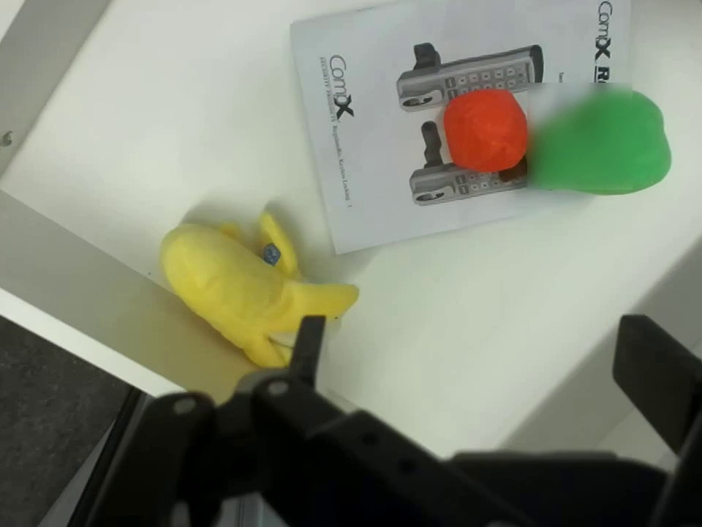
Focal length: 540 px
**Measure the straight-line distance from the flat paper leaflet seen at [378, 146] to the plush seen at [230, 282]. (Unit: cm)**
12.9cm

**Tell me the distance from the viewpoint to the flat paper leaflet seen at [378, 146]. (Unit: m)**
0.351m

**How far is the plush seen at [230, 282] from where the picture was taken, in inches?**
12.8in

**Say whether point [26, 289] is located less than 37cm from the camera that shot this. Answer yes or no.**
yes

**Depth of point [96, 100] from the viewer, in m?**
0.331m

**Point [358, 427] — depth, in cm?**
9.5cm

